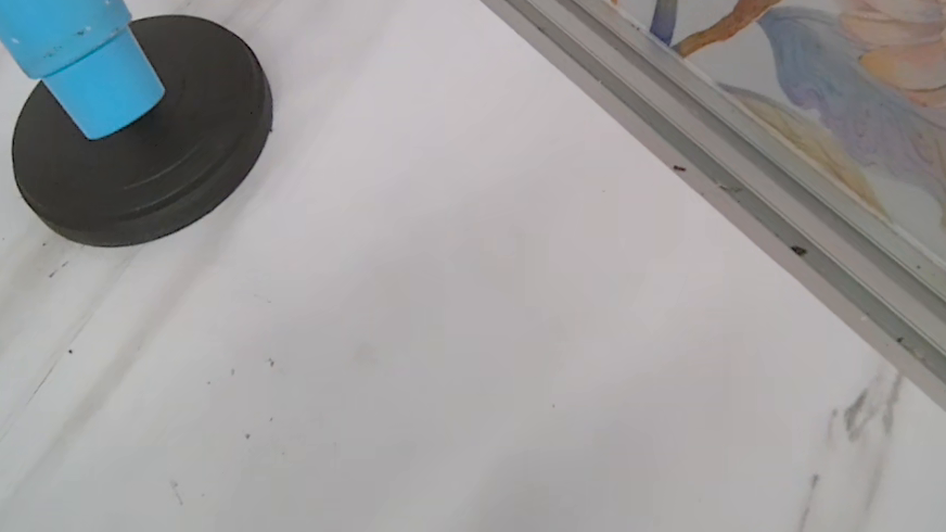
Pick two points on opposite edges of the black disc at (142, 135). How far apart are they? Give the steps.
Actual size ≈ 10.8 cm
Edge pixels: (32, 209), (256, 60)
Size in the image = √((256 − 32)² + (209 − 60)²) = 269 px
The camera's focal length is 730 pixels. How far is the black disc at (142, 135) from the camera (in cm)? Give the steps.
Depth = focal length × actual size ÷ size in the image = 730 × 10.8 ÷ 269 = 29.3 cm
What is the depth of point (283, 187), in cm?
30.5
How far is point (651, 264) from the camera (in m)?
0.267
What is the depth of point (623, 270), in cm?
26.8
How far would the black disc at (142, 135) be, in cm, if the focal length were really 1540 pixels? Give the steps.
Depth = focal length × actual size ÷ size in the image = 1540 × 10.8 ÷ 269 = 61.8 cm
